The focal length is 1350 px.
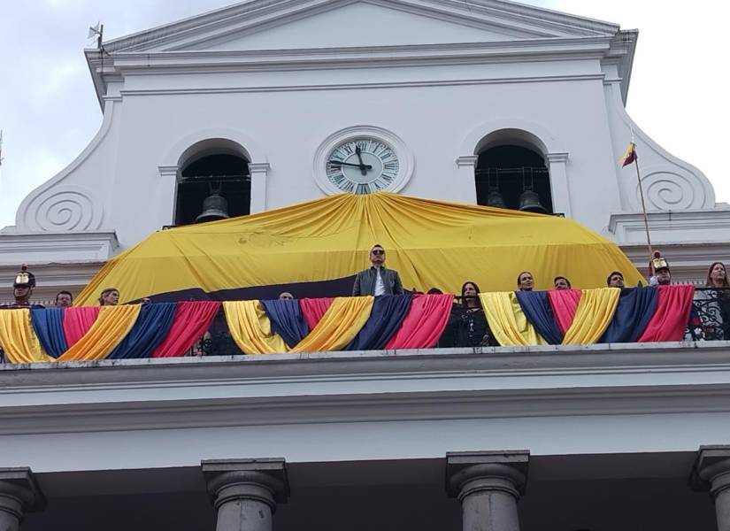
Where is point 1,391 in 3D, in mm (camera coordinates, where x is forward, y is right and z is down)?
(16016, -4307, 1493)

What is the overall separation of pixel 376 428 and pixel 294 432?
0.97m

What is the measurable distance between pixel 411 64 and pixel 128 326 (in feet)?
28.2

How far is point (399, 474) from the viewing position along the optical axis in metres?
16.0

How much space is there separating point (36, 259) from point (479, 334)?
7.87 metres

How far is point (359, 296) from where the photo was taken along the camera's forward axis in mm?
17000

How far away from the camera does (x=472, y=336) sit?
54.4ft

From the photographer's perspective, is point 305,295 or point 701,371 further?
point 305,295

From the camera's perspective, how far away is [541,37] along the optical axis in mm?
23359

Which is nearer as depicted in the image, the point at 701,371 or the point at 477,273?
the point at 701,371

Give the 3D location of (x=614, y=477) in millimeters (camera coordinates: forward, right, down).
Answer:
(16109, 2972, 2524)

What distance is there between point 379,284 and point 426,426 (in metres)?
2.38

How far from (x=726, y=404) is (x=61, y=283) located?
1015 cm

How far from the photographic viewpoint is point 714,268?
17203 mm

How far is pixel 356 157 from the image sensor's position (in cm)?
2242

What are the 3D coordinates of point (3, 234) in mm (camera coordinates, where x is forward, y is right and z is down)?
(21266, -5691, -494)

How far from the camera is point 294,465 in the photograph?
1573cm

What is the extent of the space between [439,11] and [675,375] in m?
10.1

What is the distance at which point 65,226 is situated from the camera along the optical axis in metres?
21.8

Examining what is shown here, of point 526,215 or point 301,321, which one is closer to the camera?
point 301,321

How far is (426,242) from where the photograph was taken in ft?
65.5
